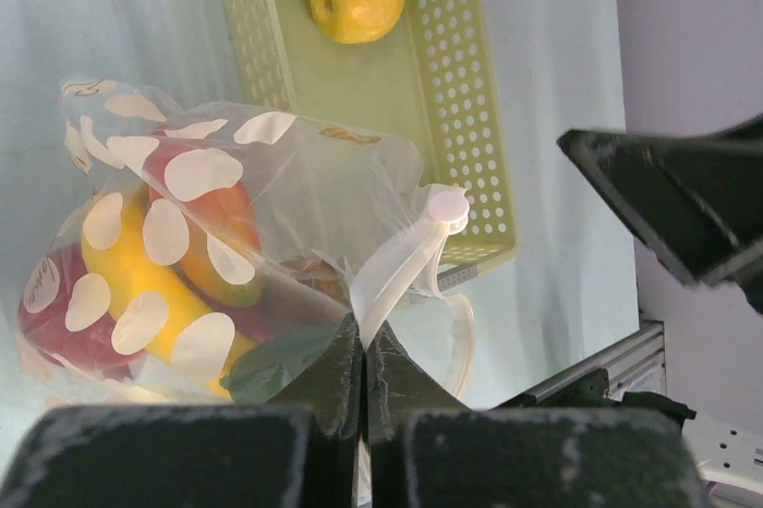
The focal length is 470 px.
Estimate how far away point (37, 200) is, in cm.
28.9
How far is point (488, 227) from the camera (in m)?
0.451
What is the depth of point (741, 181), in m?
0.193
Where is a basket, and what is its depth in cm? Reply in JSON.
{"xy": [404, 86], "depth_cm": 46.3}
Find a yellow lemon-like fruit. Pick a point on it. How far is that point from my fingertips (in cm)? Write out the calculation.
Where the fingertips would meet: pixel (366, 322), depth: about 14.9 cm
Yellow lemon-like fruit: pixel (356, 21), depth: about 36.5 cm
Forward = object depth - fingertip depth = 36.5 - 14.9 = 21.6 cm
Right of the fingertips: about -1.0 cm
Down from the fingertips: about -20.8 cm
Total distance = sqrt(forward^2 + right^2 + down^2) = sqrt(21.6^2 + (-1.0)^2 + (-20.8)^2) = 30.0 cm
